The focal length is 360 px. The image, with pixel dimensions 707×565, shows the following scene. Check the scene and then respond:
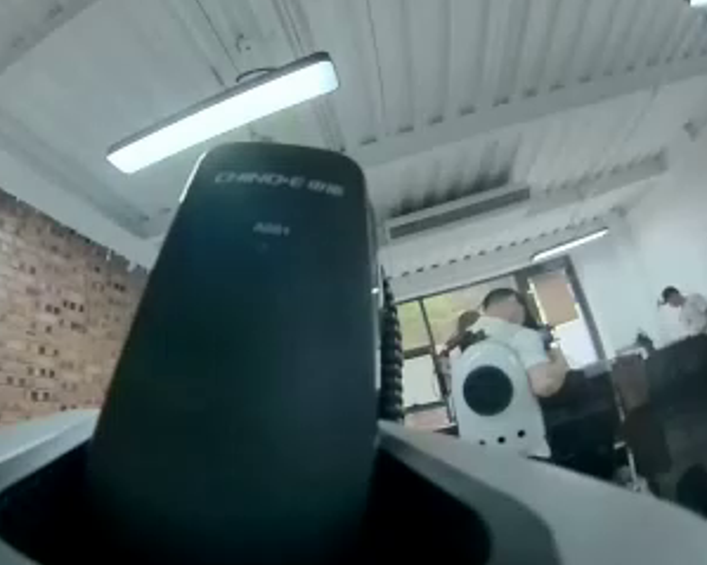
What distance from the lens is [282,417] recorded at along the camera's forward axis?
7.9 centimetres

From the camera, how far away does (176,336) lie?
0.080 metres

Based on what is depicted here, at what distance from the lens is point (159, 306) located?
0.082 m

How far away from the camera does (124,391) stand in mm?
72

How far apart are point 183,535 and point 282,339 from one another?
0.165 ft

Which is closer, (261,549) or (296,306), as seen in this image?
(261,549)

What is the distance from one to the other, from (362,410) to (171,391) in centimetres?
4.5

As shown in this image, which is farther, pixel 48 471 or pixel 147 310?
pixel 147 310

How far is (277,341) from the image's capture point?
8.6 centimetres

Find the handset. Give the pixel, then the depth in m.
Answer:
(240,400), 0.078 m

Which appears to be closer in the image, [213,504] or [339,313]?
[213,504]

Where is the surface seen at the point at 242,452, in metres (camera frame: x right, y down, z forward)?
(-0.023, 0.038, 0.074)

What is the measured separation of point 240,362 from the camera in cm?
8.2

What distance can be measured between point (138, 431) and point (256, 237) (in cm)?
5.9

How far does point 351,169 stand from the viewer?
111 mm

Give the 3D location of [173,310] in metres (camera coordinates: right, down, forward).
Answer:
(-0.045, 0.008, 0.083)

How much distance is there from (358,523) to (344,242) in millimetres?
71

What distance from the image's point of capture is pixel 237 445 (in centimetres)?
7.4
